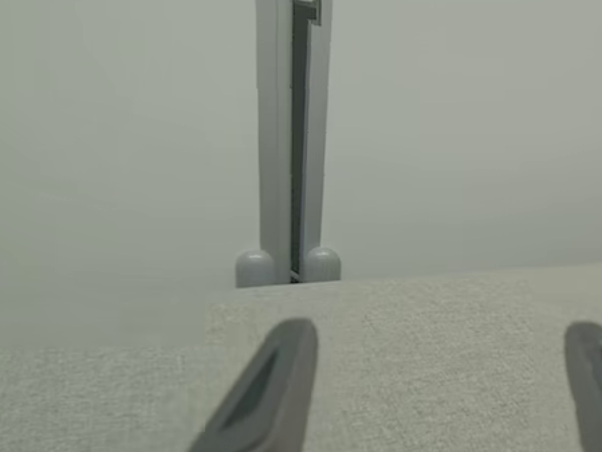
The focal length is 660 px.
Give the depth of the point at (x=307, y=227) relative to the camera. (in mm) about 748 millimeters
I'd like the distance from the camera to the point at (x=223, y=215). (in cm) about 72.6 centimeters
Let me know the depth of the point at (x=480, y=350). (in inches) about 13.2 inches
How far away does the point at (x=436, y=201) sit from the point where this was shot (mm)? about 751 millimeters
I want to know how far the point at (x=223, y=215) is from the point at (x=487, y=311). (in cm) about 39.7 centimeters
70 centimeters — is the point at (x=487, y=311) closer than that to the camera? yes
